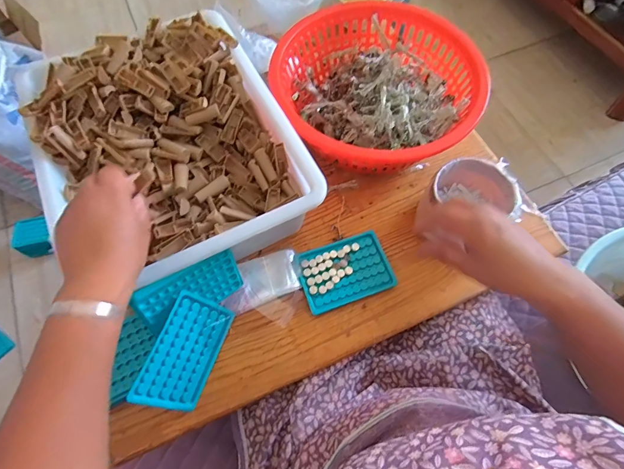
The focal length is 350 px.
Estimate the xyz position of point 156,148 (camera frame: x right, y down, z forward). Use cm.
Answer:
(-22.2, -12.3, 51.6)

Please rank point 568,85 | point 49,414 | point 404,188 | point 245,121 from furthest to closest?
point 568,85 → point 404,188 → point 245,121 → point 49,414

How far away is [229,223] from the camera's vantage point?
1.541 ft

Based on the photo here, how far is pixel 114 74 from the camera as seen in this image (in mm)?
519

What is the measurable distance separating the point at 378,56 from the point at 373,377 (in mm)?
513

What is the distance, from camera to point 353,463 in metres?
0.276

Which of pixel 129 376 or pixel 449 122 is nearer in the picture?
pixel 129 376

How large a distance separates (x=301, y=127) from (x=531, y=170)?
1.145m

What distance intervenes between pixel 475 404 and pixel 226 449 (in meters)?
0.374

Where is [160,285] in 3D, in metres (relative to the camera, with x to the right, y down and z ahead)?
(-0.177, 0.060, 0.416)

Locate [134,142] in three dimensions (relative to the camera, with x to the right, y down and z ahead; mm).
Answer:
(-248, -128, 506)

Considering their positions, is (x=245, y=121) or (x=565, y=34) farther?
(x=565, y=34)

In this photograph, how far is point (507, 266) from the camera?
1.059ft

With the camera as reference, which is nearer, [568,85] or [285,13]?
[285,13]

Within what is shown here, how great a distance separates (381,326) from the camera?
0.496 meters

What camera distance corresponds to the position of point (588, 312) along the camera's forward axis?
30.5 cm

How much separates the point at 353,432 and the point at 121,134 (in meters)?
0.489

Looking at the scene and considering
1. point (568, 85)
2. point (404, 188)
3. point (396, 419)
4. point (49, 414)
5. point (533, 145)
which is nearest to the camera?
point (49, 414)

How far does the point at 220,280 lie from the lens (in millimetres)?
472

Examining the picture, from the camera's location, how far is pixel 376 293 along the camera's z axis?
509 mm

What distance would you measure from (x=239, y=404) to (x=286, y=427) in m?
0.069

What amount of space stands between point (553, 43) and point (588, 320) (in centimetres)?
155.5

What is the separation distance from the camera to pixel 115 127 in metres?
0.501
